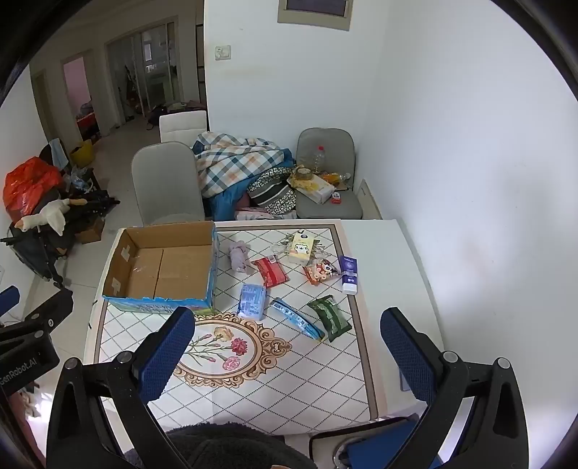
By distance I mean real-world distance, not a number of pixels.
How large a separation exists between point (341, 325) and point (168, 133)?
5.251 ft

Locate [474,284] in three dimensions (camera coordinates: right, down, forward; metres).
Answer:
(0.523, 0.110, 0.450)

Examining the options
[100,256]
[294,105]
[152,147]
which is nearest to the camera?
[152,147]

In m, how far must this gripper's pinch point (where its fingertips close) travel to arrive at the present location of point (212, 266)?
0.47

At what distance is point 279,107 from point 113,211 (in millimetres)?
1857

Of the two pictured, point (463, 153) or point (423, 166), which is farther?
point (423, 166)

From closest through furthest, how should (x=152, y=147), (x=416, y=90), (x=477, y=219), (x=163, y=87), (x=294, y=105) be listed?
(x=477, y=219) < (x=416, y=90) < (x=152, y=147) < (x=294, y=105) < (x=163, y=87)

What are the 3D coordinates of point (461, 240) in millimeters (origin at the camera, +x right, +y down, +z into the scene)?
(520, -13, 517)

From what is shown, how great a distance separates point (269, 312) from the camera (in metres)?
0.58

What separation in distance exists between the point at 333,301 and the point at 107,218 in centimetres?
221.0

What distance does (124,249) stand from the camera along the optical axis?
579mm

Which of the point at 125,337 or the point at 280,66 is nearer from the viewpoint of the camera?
the point at 125,337

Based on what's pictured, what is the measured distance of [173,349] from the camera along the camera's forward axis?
0.273 ft

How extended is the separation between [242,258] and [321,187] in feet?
2.56

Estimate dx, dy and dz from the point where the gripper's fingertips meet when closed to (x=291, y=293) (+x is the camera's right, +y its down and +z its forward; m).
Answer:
(0.011, 0.101, 0.490)

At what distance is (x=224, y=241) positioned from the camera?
28.10 inches

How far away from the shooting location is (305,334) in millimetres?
549

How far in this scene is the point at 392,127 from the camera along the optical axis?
2.833 ft

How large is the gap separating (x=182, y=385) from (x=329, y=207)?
1120 millimetres

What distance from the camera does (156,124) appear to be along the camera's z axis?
2.96 metres

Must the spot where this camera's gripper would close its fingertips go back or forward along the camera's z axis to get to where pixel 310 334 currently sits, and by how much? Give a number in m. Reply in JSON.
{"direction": "forward", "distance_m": 0.403}

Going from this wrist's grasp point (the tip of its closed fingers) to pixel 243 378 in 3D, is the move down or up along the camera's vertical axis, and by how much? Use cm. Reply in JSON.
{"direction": "down", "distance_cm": 29.0}

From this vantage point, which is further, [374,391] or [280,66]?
[280,66]

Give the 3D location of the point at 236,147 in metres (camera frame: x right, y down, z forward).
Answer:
(-0.287, -0.545, 1.143)

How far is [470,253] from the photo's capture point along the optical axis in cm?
47.7

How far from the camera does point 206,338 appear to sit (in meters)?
0.52

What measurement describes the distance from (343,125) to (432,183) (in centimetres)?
77.5
